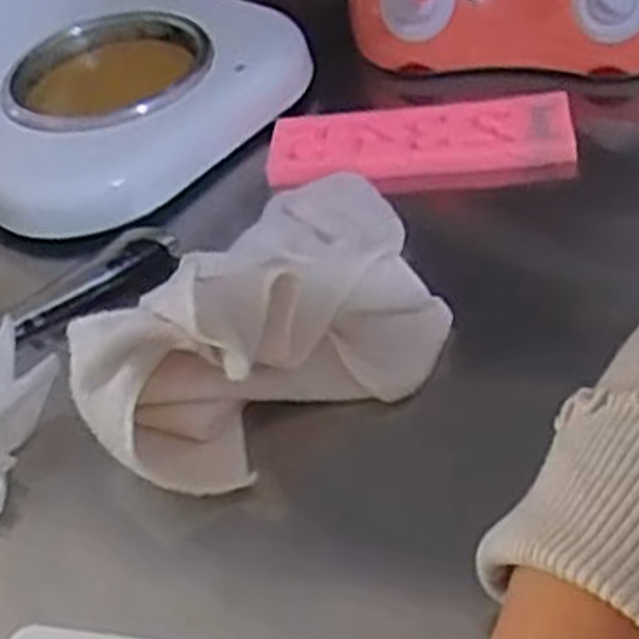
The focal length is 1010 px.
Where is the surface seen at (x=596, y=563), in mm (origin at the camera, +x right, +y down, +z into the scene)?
(82, 72, 293)

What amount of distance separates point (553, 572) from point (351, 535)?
521 millimetres

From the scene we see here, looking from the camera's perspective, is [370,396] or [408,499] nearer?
[370,396]

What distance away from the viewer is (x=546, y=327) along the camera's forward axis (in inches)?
31.19

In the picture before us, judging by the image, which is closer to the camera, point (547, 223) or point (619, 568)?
point (619, 568)

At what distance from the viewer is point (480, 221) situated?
2.312 ft

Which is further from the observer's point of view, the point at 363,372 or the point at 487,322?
the point at 487,322

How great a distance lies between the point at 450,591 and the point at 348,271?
0.45 metres

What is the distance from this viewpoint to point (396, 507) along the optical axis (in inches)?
31.43

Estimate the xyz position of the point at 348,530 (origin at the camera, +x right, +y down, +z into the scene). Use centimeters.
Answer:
(2.3, 16.8, 81.0)

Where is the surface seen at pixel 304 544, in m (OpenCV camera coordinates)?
(-0.011, 0.180, 0.815)

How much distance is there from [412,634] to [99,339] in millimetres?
500

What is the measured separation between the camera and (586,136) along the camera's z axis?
0.62 metres

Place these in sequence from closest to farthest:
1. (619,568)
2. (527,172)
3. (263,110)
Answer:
(619,568) < (527,172) < (263,110)

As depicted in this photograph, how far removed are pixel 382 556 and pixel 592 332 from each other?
248 mm

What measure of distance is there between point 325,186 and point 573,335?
1.071 ft

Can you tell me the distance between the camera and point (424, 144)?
1.885 ft

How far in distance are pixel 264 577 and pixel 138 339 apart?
428 mm

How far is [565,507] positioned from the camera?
318 mm

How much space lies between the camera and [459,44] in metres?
0.63

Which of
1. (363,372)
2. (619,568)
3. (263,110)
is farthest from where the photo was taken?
(263,110)

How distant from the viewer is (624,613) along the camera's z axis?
284 millimetres

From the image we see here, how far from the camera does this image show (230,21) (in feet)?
2.14
